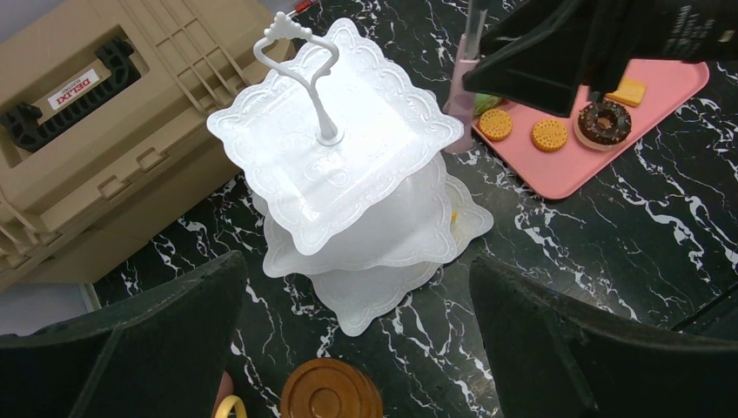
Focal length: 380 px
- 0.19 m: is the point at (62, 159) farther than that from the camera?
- yes
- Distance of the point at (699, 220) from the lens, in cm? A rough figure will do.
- 48 cm
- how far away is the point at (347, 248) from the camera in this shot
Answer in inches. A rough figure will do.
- 15 in
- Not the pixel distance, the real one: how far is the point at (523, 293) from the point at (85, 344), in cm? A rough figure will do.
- 10 cm
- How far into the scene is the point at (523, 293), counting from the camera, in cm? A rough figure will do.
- 10 cm
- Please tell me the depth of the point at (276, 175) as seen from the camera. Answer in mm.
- 270 mm
